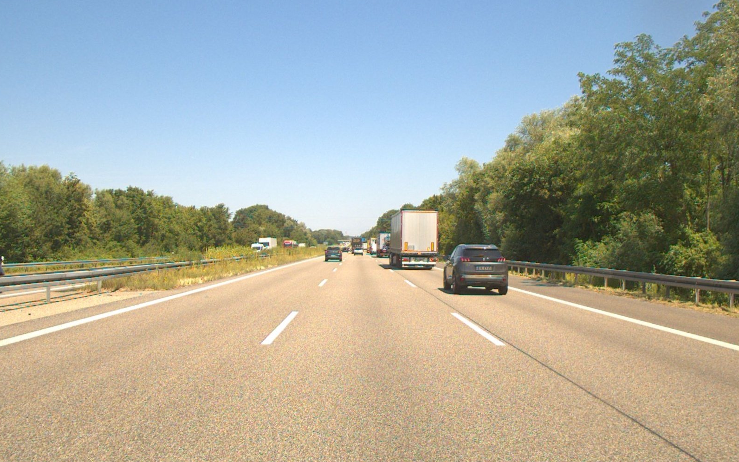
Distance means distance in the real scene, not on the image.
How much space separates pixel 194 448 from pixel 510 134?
7372cm

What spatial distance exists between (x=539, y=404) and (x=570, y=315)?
1032 cm

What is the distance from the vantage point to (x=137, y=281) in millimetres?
25637

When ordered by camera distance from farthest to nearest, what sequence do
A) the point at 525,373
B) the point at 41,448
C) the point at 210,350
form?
the point at 210,350 > the point at 525,373 > the point at 41,448

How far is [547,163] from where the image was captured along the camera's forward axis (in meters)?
49.5

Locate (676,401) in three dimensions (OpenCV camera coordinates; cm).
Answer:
(305, 162, 741)

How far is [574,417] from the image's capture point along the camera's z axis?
22.1 feet

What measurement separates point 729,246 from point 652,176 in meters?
7.25

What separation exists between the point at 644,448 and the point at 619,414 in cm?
116

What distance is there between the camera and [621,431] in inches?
244

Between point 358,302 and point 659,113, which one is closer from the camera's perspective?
point 358,302

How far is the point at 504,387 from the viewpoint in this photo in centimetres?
817

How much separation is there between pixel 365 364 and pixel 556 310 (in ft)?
32.6

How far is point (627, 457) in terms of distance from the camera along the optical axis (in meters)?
5.44

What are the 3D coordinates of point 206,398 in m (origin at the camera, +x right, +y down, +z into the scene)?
(-1.62, 1.59, 7.47)

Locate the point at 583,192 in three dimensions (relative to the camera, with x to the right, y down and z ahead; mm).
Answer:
(11464, -1937, 40140)

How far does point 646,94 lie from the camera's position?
2870 cm

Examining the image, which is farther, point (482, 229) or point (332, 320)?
point (482, 229)

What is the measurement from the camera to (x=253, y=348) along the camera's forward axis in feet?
37.0

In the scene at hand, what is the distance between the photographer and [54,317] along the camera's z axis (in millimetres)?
15574

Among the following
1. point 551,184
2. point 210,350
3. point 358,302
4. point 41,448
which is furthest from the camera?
point 551,184

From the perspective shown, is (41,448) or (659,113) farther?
(659,113)

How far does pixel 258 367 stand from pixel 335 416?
2955 mm
